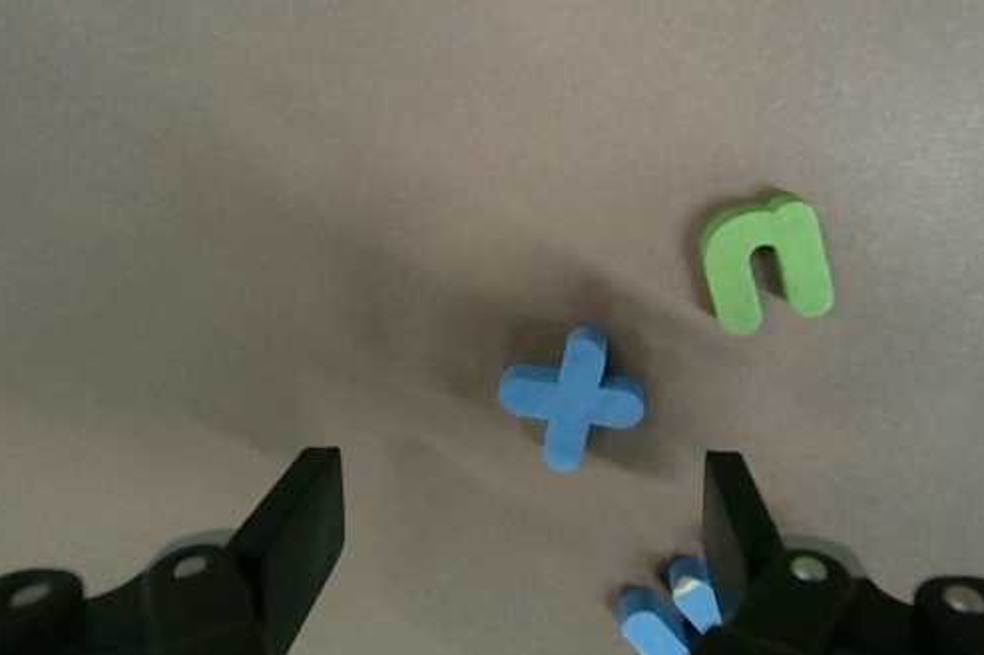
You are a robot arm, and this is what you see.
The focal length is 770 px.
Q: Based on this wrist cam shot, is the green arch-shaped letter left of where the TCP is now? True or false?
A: False.
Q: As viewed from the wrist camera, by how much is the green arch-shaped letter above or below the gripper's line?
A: 2.4 inches up.
